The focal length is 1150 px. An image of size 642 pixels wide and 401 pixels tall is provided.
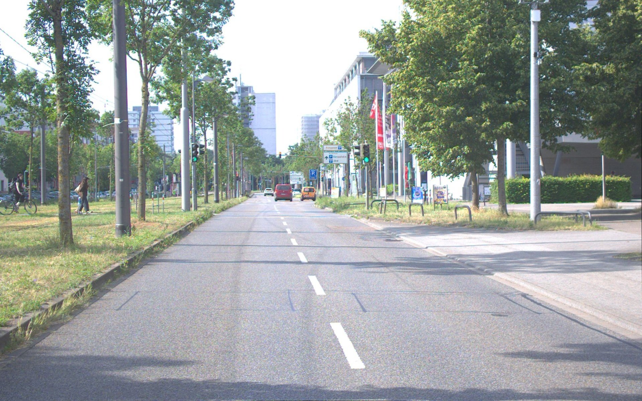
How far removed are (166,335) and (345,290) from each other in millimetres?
5061

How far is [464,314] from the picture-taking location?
13207 millimetres

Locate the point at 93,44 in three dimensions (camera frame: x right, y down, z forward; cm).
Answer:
(-415, -278, 2110)

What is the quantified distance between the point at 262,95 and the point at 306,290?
5869 cm

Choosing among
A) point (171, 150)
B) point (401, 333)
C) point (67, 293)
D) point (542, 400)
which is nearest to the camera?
point (542, 400)

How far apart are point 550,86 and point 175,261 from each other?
20.3 meters

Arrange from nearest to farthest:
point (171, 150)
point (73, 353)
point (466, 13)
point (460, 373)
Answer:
point (460, 373)
point (73, 353)
point (171, 150)
point (466, 13)

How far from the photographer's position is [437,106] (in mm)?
38025

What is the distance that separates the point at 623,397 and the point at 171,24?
3023cm

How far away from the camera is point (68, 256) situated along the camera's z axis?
18616mm

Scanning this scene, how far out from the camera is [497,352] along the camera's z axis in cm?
1037

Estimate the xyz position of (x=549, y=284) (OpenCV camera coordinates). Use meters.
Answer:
(3.36, 1.27, 16.69)

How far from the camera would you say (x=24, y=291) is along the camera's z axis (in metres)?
13.6

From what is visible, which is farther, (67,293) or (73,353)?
(67,293)

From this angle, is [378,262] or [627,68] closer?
[378,262]

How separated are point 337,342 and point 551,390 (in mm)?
2849

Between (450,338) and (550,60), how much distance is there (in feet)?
86.4

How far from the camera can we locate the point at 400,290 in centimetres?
1597

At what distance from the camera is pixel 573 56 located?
129 ft

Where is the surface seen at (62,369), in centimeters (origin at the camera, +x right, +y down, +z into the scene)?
(-204, 137, 913)

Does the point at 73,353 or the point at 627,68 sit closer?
the point at 73,353

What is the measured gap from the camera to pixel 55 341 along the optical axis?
10756 mm

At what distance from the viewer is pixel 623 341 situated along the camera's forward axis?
11204mm
